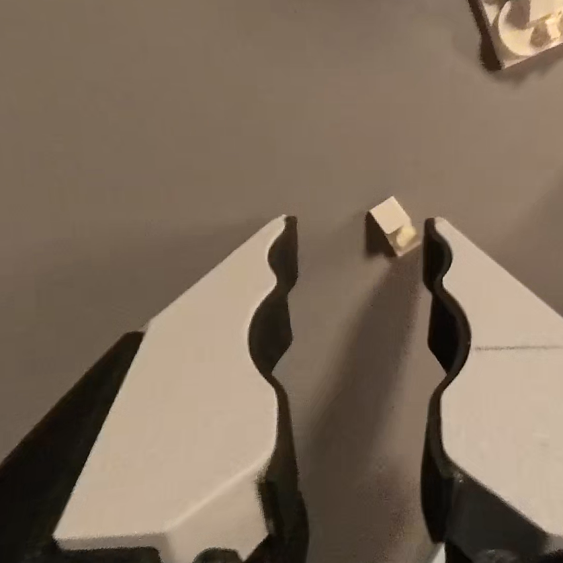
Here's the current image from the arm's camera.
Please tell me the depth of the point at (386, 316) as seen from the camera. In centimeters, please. approx. 15.9cm
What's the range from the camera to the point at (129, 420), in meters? approx. 0.083m
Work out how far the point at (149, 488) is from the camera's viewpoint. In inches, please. approx. 2.9in
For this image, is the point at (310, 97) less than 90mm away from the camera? nope
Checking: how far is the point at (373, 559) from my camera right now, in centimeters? approx. 17.2cm
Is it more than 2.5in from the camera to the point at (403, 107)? yep
